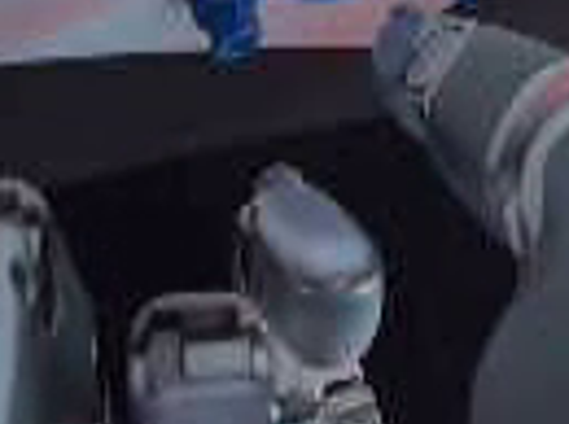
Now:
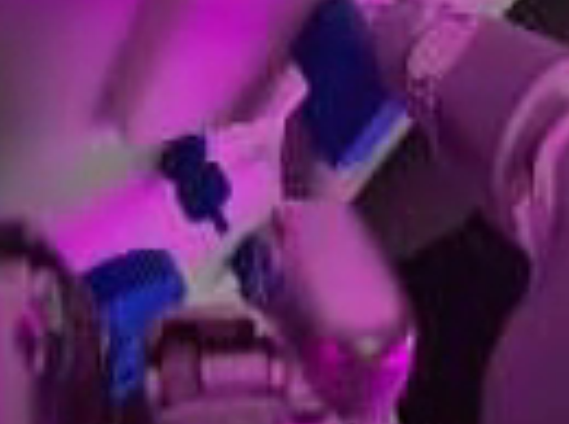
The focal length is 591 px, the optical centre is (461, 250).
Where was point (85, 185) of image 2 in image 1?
out of view
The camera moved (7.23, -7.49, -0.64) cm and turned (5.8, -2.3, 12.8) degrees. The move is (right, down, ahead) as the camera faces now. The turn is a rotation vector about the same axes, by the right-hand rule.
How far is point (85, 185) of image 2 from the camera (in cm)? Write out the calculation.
Same point in image 1: out of view, so can't triangulate
Estimated depth ≈ 12.0 cm
